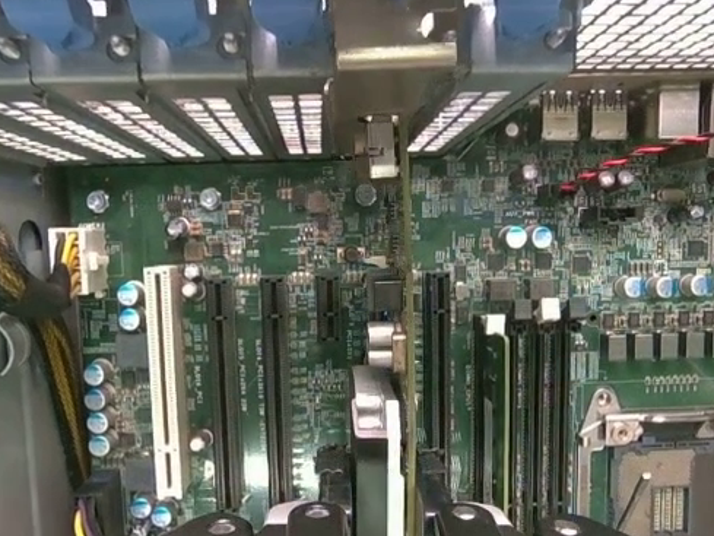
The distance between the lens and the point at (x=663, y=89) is 7.8 in.
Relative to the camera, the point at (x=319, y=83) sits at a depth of 4.6 in.
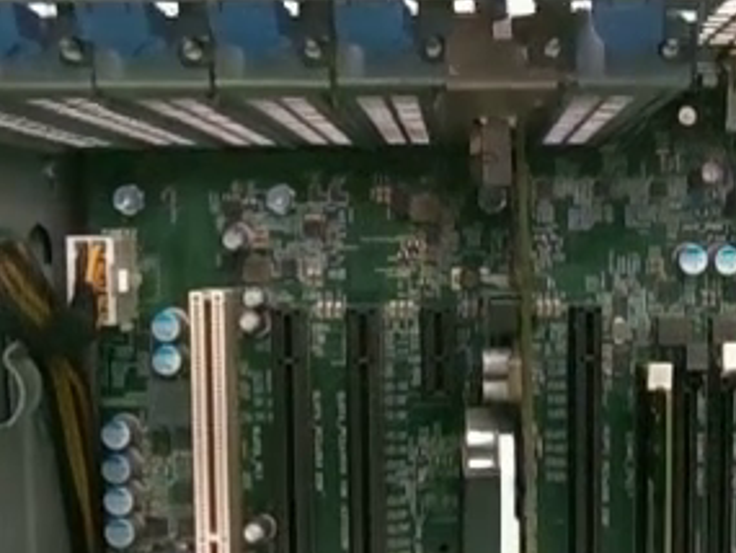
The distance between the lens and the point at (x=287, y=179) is 11.5 in.
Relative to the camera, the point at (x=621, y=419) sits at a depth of 11.1 in.
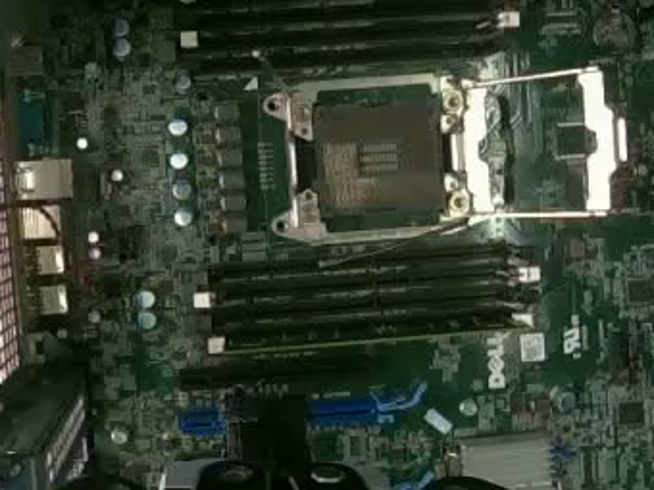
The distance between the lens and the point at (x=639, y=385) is 15.4 in.
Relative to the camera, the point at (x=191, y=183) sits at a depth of 13.6 in.
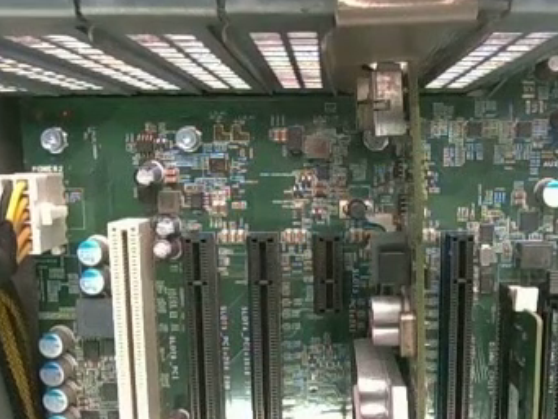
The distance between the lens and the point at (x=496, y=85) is 7.7 in.
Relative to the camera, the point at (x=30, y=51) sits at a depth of 5.0 in.
